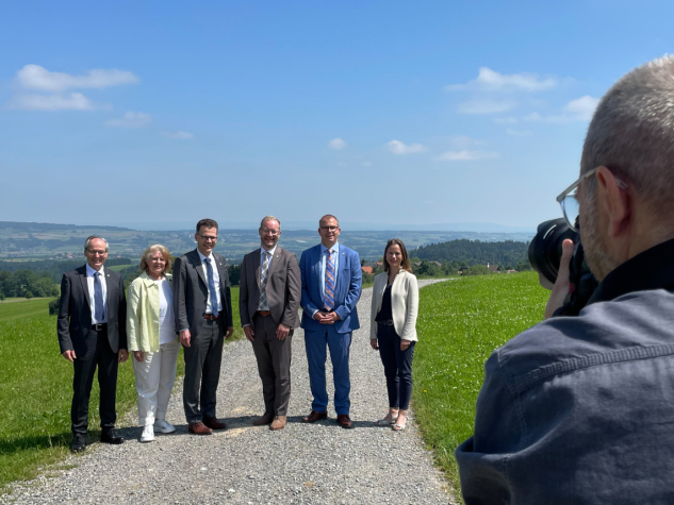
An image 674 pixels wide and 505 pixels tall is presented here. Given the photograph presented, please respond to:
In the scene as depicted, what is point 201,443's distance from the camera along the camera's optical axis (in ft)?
20.8

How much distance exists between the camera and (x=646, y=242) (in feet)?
3.03

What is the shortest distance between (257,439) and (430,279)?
36.4 meters

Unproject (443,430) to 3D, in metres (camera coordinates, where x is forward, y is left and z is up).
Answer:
(6.08, -1.15, -1.92)

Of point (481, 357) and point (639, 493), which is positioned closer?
point (639, 493)

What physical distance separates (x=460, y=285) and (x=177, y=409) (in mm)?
19963

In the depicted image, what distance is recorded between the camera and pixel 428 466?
5.35 metres

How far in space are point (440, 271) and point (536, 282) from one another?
26287 millimetres

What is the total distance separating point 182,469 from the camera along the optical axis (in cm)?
560

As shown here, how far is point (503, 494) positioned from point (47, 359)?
1245 cm

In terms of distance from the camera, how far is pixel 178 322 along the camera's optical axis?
22.1ft

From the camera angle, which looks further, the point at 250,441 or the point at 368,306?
the point at 368,306

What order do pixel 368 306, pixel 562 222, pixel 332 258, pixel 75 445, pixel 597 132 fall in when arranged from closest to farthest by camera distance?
pixel 597 132
pixel 562 222
pixel 75 445
pixel 332 258
pixel 368 306

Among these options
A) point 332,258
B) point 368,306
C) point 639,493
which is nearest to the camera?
point 639,493

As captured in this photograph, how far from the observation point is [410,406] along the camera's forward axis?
7.37 m

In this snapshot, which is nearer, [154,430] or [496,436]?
[496,436]

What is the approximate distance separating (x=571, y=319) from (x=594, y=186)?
0.32 m

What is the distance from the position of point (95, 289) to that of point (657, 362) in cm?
649

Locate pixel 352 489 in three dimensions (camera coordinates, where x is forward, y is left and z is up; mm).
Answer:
(4961, -140, -2082)

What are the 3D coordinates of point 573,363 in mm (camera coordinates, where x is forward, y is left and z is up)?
(766, -322, -151)

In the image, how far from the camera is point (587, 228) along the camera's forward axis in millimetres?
1050

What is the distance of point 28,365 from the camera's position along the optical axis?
36.3ft

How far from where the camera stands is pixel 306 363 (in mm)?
10835
